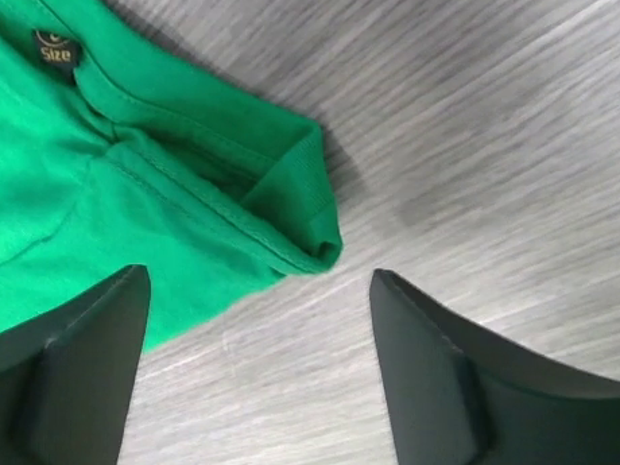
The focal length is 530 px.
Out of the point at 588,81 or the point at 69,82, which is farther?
the point at 69,82

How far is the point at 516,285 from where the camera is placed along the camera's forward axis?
0.166 m

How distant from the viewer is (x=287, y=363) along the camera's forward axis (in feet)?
0.718

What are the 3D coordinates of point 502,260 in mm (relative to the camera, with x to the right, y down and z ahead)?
(57, 8, 163)

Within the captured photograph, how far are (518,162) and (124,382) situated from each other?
0.114 m

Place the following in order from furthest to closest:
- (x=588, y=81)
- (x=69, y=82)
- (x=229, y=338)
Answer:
(x=229, y=338) > (x=69, y=82) > (x=588, y=81)

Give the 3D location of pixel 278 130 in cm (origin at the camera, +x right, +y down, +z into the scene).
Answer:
(-0.9, -2.9, 15.0)

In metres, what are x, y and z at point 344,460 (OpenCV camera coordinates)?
(0.016, 0.106, 0.252)

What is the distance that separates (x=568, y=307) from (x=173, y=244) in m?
0.127

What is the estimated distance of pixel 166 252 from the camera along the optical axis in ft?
0.595

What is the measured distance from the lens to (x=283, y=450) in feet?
0.858

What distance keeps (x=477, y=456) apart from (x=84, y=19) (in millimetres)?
144

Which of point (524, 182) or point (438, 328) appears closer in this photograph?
point (438, 328)

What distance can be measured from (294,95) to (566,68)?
0.067 m

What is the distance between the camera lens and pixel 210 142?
0.507 ft

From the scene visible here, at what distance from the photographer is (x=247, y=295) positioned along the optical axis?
201 mm

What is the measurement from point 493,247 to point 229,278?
84 mm

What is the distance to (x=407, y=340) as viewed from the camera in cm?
11.3

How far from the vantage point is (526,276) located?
164 mm

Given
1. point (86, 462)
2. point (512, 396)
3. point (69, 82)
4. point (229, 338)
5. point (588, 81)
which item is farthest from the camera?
point (229, 338)

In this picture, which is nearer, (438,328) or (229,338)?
(438,328)

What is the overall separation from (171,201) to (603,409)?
13.7 centimetres

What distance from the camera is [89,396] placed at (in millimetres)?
99
